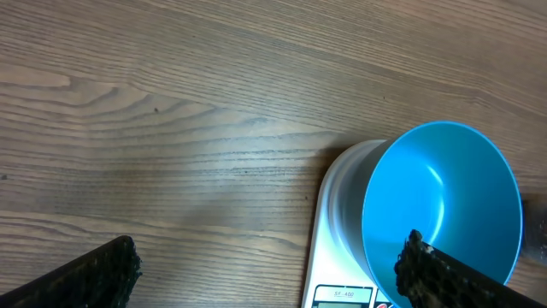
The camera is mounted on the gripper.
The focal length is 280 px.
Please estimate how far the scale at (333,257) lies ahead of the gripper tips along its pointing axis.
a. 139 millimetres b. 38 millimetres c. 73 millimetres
a.
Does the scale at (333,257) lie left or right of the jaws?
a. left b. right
b.
